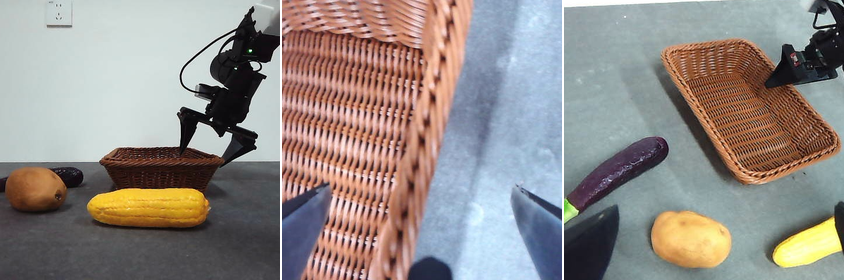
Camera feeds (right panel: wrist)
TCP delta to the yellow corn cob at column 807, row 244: right by 9.9 cm / down by 17.9 cm / forward by 21.8 cm
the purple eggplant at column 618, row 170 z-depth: 40.4 cm
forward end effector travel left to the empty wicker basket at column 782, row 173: 27.6 cm
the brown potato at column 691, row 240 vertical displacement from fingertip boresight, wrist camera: down by 14.2 cm
